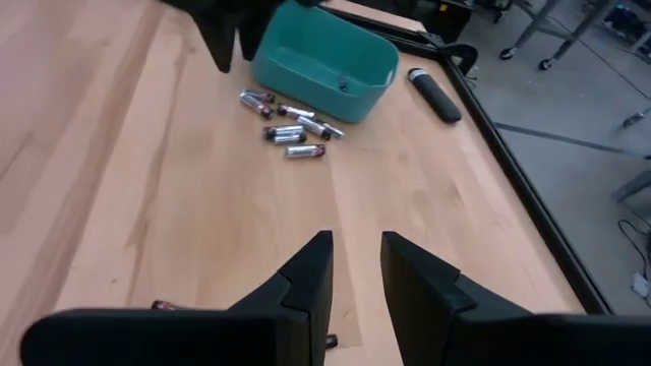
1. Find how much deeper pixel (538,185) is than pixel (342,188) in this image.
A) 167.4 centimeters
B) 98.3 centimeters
A
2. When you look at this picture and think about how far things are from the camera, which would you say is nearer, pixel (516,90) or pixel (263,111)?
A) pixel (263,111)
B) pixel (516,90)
A
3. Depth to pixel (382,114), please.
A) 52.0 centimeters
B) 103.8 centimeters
A
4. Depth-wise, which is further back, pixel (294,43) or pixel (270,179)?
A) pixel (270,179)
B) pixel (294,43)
B
